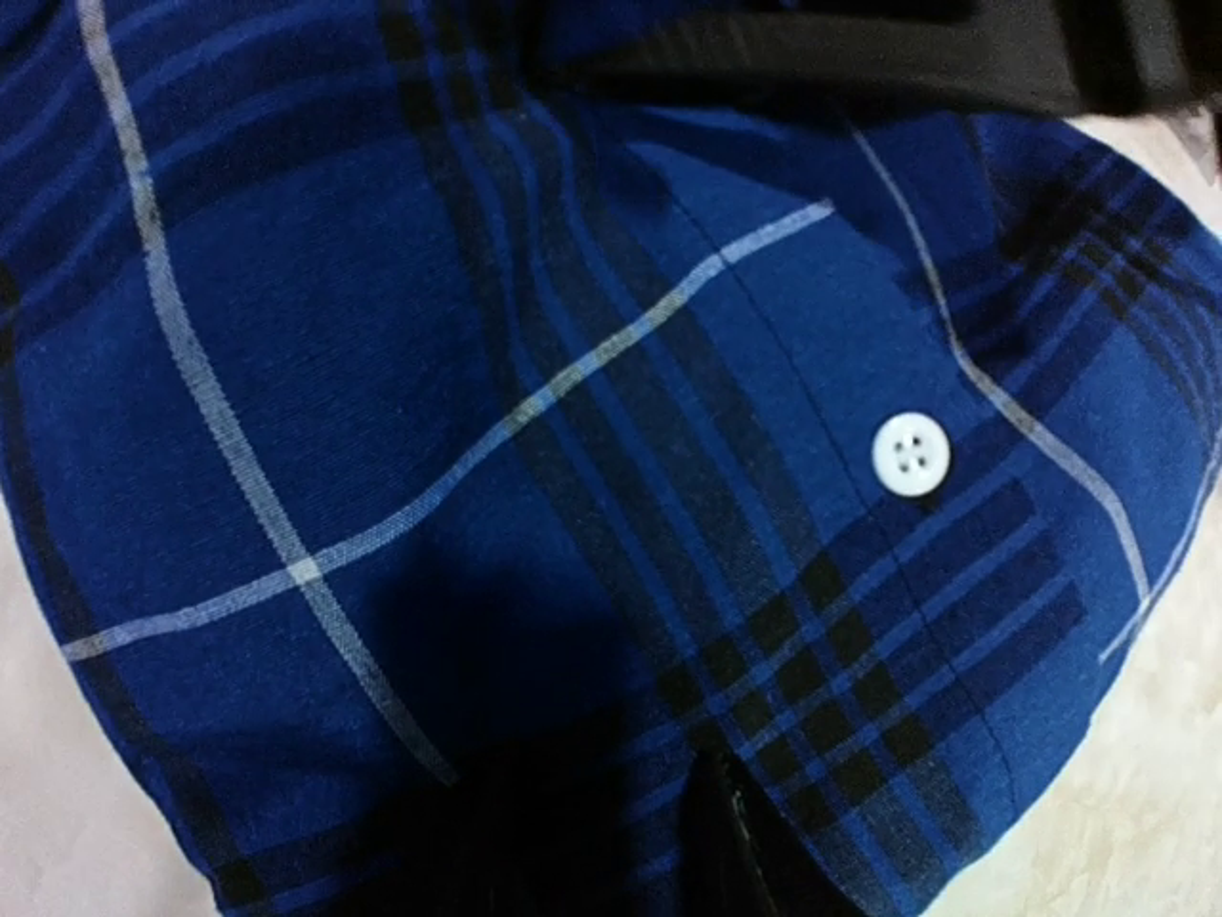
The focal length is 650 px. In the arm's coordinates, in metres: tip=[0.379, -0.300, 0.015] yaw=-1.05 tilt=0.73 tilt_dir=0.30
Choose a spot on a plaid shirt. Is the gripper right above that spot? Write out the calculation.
Plaid shirt: at (447, 400)
Going straight down, the gripper lands at: (608, 784)
Error right in the image ~ -0.025 m
Error up in the image ~ 0.055 m
Image right, in the arm's axes = (cos(yaw), sin(yaw)) = (cos(-1.05), sin(-1.05)) = (0.498, -0.867)
Image up, in the arm's axes = (-sin(yaw), cos(yaw)) = (0.867, 0.498)
Move = error right * image right + error up * image up = -0.025 * (0.498, -0.867) + 0.055 * (0.867, 0.498) = (0.035, 0.049) m
Goal = tip + move = (0.379, -0.300) + (0.035, 0.049) = (0.414, -0.251) m
Distance to move = sqrt(0.035**2 + 0.049**2) = 0.060 m
Lined up (within 0.02 m)? 0.060 >= 0.02, so no
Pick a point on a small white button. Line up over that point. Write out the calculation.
Small white button: at (909, 444)
Going straight down, the gripper lands at: (608, 784)
Error right in the image ~ 0.045 m
Error up in the image ~ 0.053 m
Image right, in the arm's axes = (cos(yaw), sin(yaw)) = (cos(-1.05), sin(-1.05)) = (0.498, -0.867)
Image up, in the arm's axes = (-sin(yaw), cos(yaw)) = (0.867, 0.498)
Move = error right * image right + error up * image up = 0.045 * (0.498, -0.867) + 0.053 * (0.867, 0.498) = (0.068, -0.013) m
Goal = tip + move = (0.379, -0.300) + (0.068, -0.013) = (0.447, -0.313) m
Distance to move = sqrt(0.068**2 + (-0.013)**2) = 0.069 m
Already lined up (within 0.02 m)? 0.069 >= 0.02, so no
